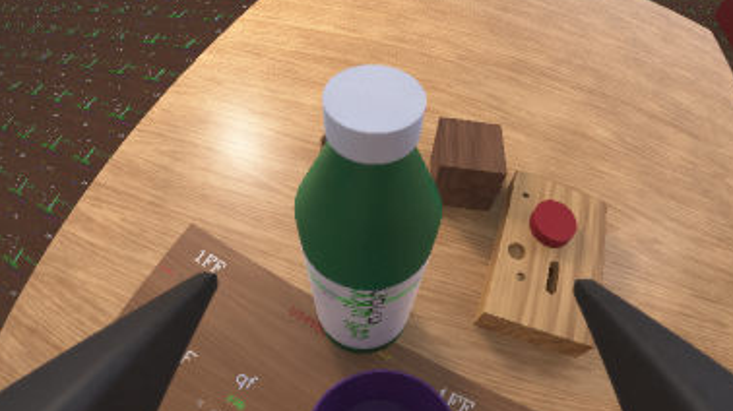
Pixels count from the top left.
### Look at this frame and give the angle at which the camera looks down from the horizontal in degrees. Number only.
56

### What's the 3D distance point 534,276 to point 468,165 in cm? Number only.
8.7

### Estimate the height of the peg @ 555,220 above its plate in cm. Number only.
1.0

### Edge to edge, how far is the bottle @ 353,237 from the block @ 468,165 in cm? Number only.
7.1

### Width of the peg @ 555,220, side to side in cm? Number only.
3.4

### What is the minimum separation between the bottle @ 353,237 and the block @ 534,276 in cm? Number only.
4.5

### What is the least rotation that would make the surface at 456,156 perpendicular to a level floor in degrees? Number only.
89

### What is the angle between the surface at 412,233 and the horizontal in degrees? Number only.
66

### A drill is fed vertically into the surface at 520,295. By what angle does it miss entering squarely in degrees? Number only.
0

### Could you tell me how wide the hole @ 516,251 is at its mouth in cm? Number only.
1.3

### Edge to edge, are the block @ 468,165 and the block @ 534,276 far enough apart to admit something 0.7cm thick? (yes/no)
Yes

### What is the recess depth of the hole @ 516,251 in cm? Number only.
0.6

